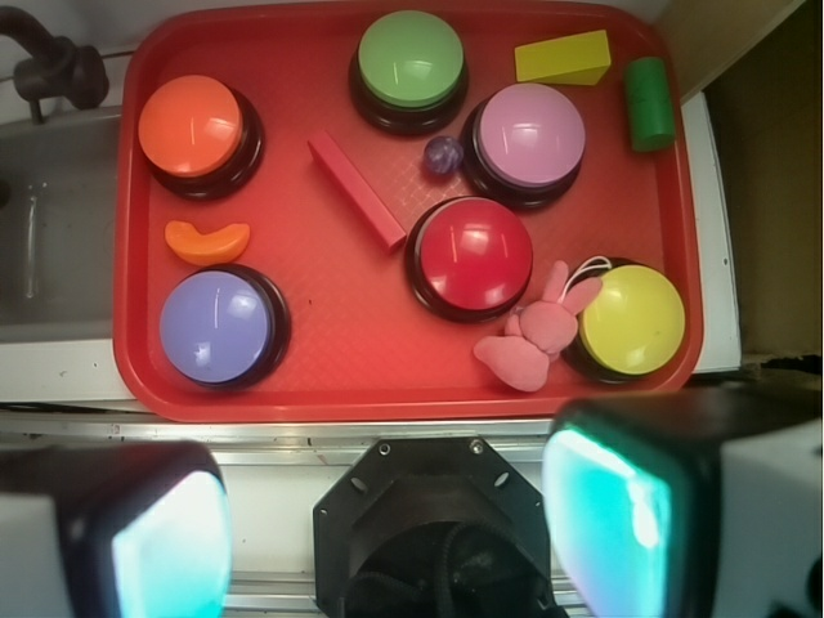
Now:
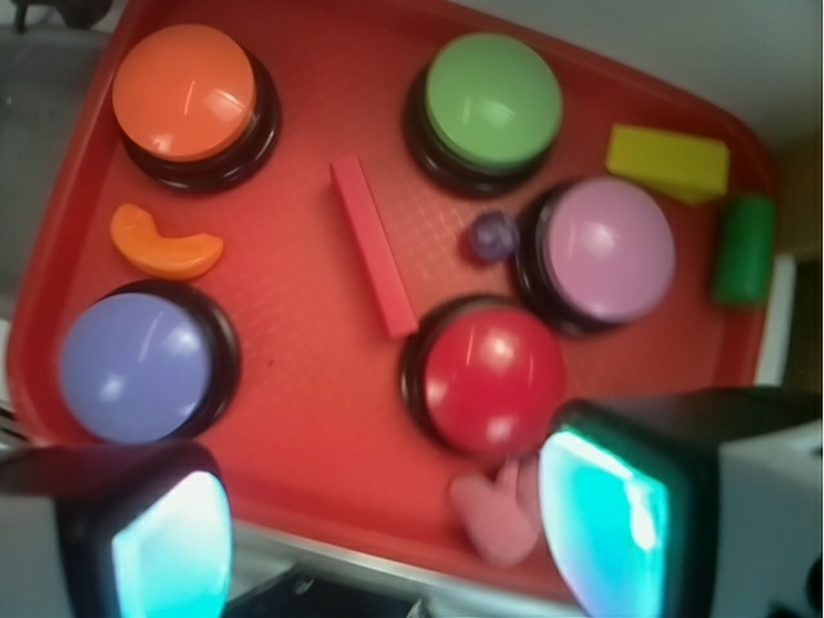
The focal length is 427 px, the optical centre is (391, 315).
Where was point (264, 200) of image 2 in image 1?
[269, 187]
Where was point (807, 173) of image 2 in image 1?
[680, 27]
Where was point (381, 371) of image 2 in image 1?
[394, 283]
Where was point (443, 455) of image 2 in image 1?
[460, 332]
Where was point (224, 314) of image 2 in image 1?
[266, 277]
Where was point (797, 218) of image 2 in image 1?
[684, 65]
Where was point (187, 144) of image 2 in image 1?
[201, 162]
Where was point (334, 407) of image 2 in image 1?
[367, 321]
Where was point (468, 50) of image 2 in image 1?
[381, 29]
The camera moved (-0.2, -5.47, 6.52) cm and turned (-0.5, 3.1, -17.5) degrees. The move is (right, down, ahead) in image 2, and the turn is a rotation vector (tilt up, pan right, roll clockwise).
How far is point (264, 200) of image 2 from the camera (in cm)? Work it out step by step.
Match in image 1: (269, 187)
Lens distortion: small
Corrected for the turn = (269, 187) rotated by (0.5, -3.1, 17.5) degrees = (289, 146)
Disparity in y = 146 − 200 = -54 px
Pixels from centre = 146 − 315 = -169 px
Depth = (focal length × move down − pixels from centre × move ahead) ÷ disparity = (427 × (-5.47) − (-169) × 6.52) ÷ (-54) = (-2335.69 − (-1101.88)) ÷ (-54) = -1233.81 ÷ (-54) = 22.8 cm
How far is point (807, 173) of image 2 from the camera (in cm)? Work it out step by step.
Match in image 1: (680, 27)
Lens distortion: too large to triangulate
Depth ≈ 22.1 cm
